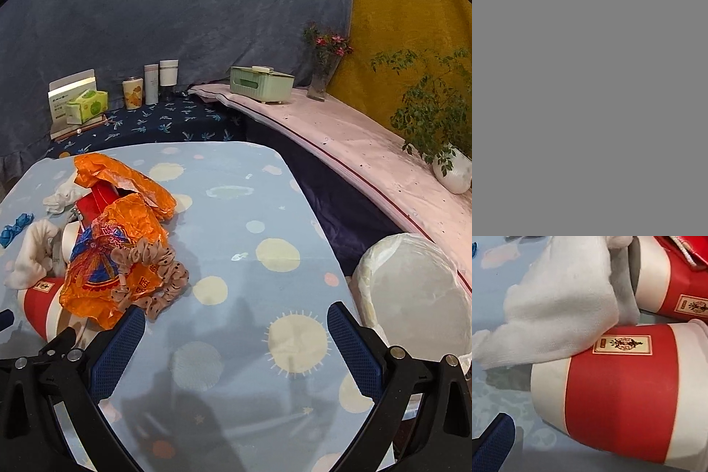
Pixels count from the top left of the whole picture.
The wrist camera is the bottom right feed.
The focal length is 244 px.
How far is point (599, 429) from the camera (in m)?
0.10
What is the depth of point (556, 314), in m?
0.10
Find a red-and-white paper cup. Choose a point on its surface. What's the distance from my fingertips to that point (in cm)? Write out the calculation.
Where the fingertips would meet: at (611, 404), depth ≈ 13.1 cm
Red-and-white paper cup: at (627, 389), depth ≈ 10.2 cm
Forward = object depth - fingertip depth = 10.2 - 13.1 = -2.9 cm
Right of the fingertips ≈ 0.7 cm
Down from the fingertips ≈ -1.4 cm
Straight-line distance = √(forward² + right² + down²) = √((-2.9)² + 0.7² + (-1.4)²) = 3.3 cm
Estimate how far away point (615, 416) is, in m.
0.10
